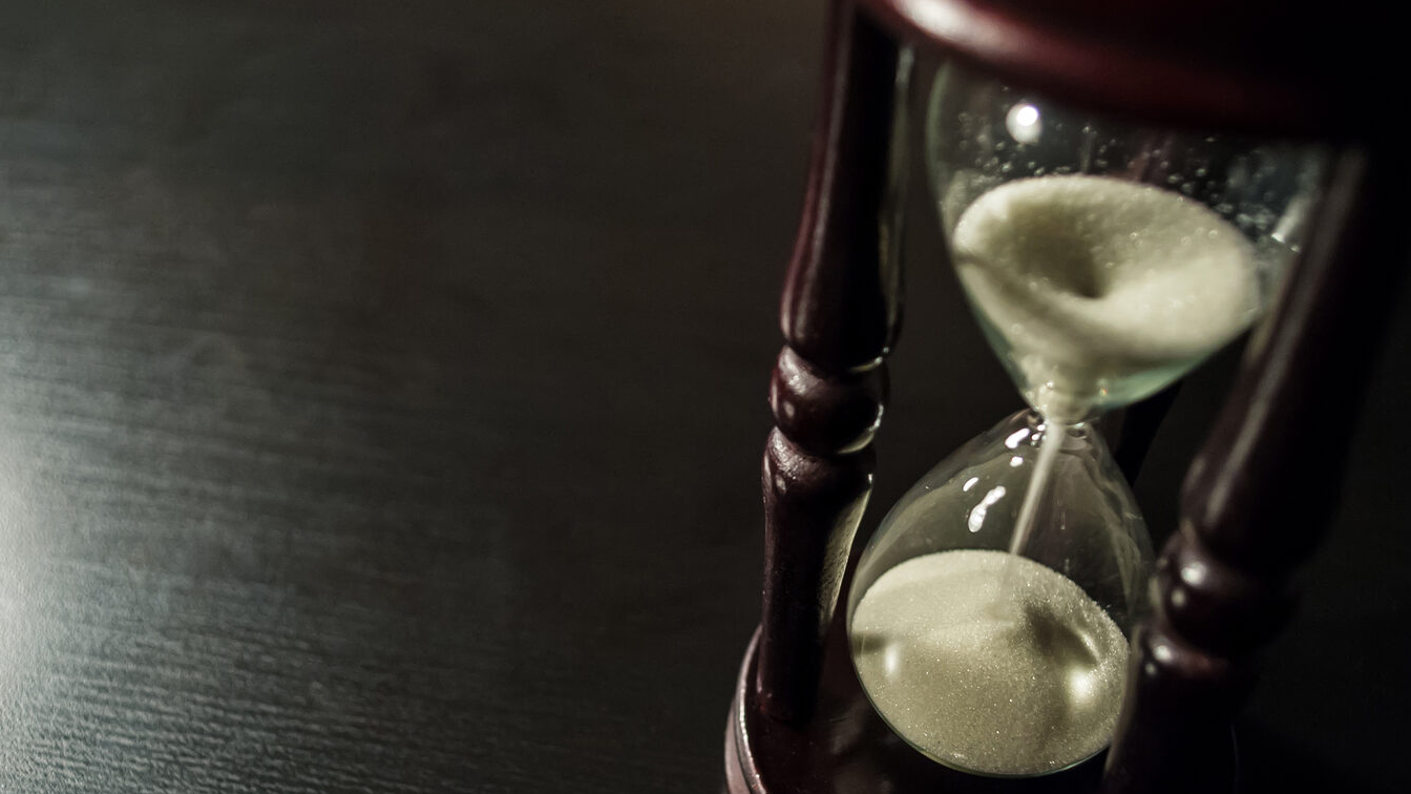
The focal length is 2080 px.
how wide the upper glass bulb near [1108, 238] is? 4.9 centimetres
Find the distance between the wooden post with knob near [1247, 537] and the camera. 25.4 centimetres
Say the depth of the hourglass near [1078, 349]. 28.9 centimetres
